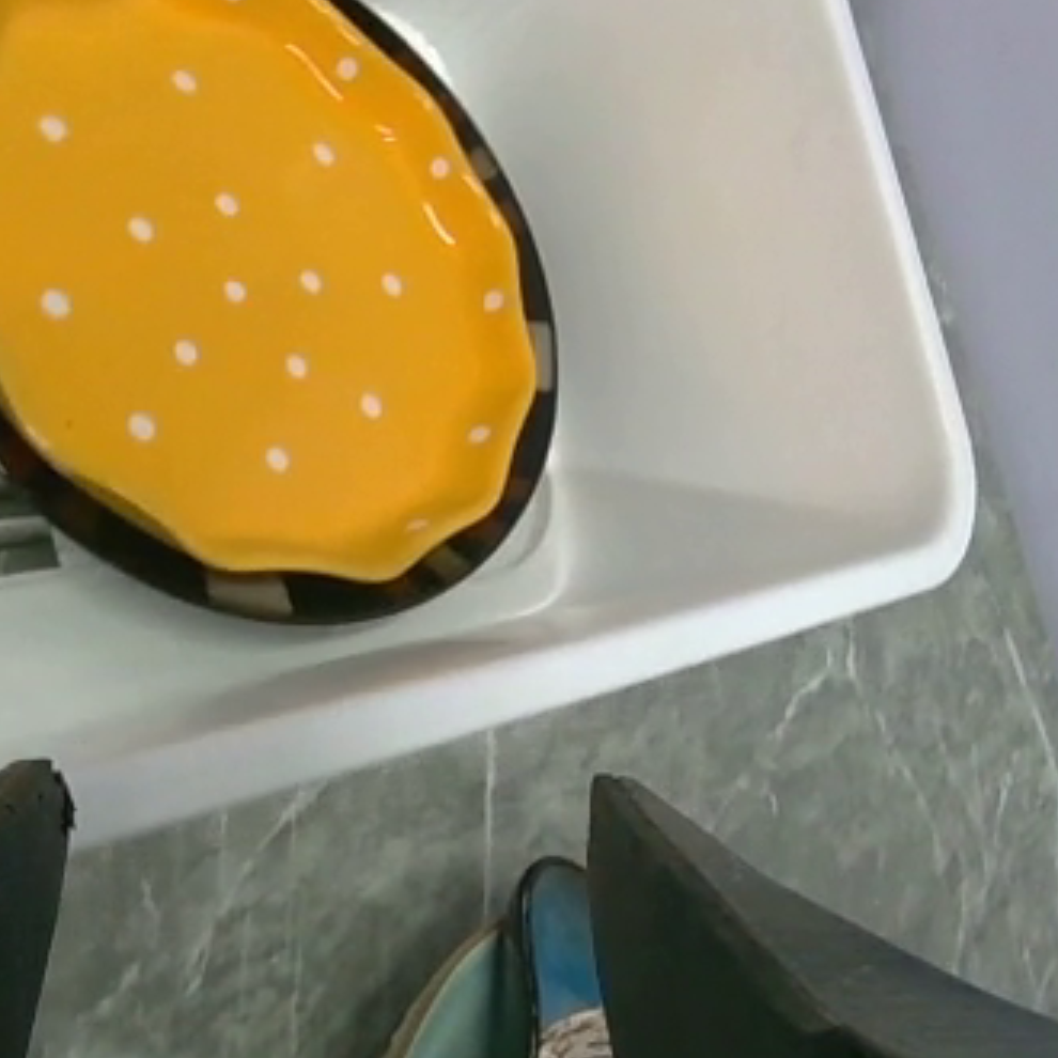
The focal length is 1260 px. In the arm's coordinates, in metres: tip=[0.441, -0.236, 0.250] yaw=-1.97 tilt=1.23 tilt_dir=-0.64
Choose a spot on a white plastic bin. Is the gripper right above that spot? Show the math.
White plastic bin: at (767, 482)
Spot straight below the gripper: (122, 848)
Gap right in the image ≈ 0.231 m
Gap up in the image ≈ 0.139 m
Image right, in the arm's axes = (cos(yaw), sin(yaw)) = (cos(-1.97), sin(-1.97)) = (-0.389, -0.921)
Image up, in the arm's axes = (-sin(yaw), cos(yaw)) = (0.921, -0.389)
Move = gap right * image right + gap up * image up = 0.231 * (-0.389, -0.921) + 0.139 * (0.921, -0.389) = (0.038, -0.267) m
New position = tip + move = (0.441, -0.236) + (0.038, -0.267) = (0.479, -0.503) m
Length of the move = sqrt(0.038^2 + (-0.267)^2) = 0.270 m
Lined up (within 0.02 m)? 0.270 >= 0.02, so no
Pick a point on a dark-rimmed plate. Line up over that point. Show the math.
Dark-rimmed plate: at (495, 498)
Spot straight below the gripper: (122, 848)
Gap right in the image ≈ 0.141 m
Gap up in the image ≈ 0.120 m
Image right, in the arm's axes = (cos(yaw), sin(yaw)) = (cos(-1.97), sin(-1.97)) = (-0.389, -0.921)
Image up, in the arm's axes = (-sin(yaw), cos(yaw)) = (0.921, -0.389)
Move = gap right * image right + gap up * image up = 0.141 * (-0.389, -0.921) + 0.120 * (0.921, -0.389) = (0.056, -0.177) m
New position = tip + move = (0.441, -0.236) + (0.056, -0.177) = (0.497, -0.413) m
Length of the move = sqrt(0.056^2 + (-0.177)^2) = 0.186 m
Lined up already (within 0.02 m)? 0.186 >= 0.02, so no
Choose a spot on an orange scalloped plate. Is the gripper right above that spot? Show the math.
Orange scalloped plate: at (206, 242)
Spot straight below the gripper: (122, 848)
Gap right in the image ≈ 0.051 m
Gap up in the image ≈ 0.182 m
Image right, in the arm's axes = (cos(yaw), sin(yaw)) = (cos(-1.97), sin(-1.97)) = (-0.389, -0.921)
Image up, in the arm's axes = (-sin(yaw), cos(yaw)) = (0.921, -0.389)
Move = gap right * image right + gap up * image up = 0.051 * (-0.389, -0.921) + 0.182 * (0.921, -0.389) = (0.148, -0.118) m
New position = tip + move = (0.441, -0.236) + (0.148, -0.118) = (0.589, -0.354) m
Length of the move = sqrt(0.148^2 + (-0.118)^2) = 0.189 m
Lined up (within 0.02 m)? 0.189 >= 0.02, so no
